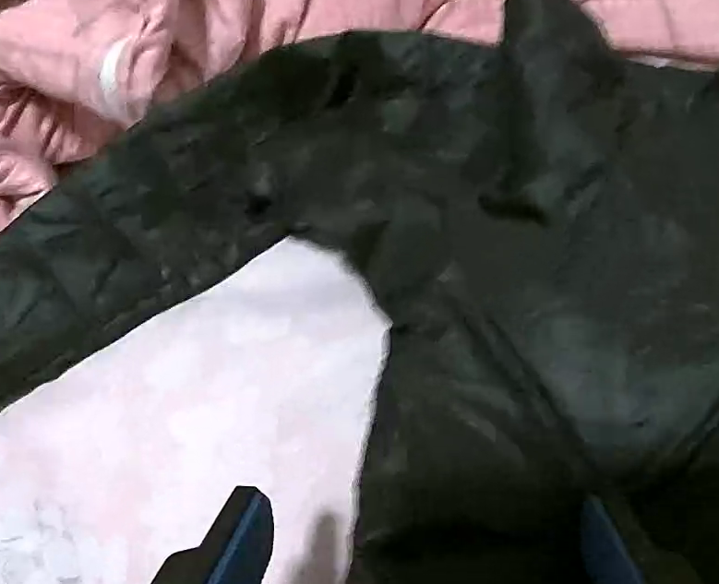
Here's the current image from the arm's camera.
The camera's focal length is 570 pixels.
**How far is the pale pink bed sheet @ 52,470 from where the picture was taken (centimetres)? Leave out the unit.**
20.0

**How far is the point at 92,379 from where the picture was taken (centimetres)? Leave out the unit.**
23.9

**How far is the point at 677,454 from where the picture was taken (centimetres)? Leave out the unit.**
12.9

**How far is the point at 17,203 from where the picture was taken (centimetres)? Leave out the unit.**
37.7

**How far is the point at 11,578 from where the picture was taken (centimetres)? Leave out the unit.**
16.0

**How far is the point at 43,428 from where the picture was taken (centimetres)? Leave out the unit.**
22.1

